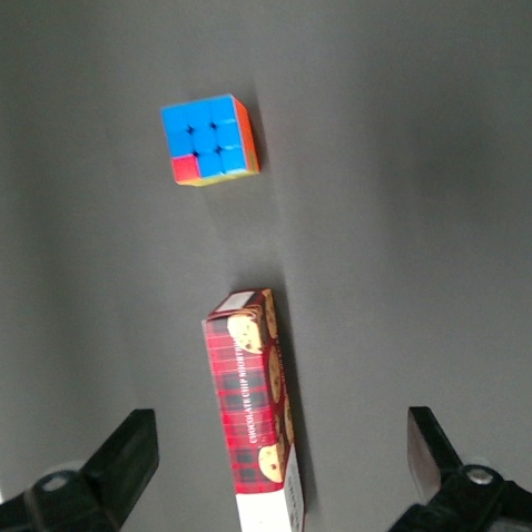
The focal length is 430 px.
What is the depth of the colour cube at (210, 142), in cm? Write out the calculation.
Real size ≈ 5.9 cm
Edge pixels: (202, 100), (218, 181)
Size in the image = sqrt((218 - 202)^2 + (181 - 100)^2) = 83 px
Depth = focal length * real size / size in the image = 430 * 5.9 / 83 = 30.6 cm
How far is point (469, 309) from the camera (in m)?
0.39
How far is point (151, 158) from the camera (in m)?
0.38
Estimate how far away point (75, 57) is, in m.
0.37
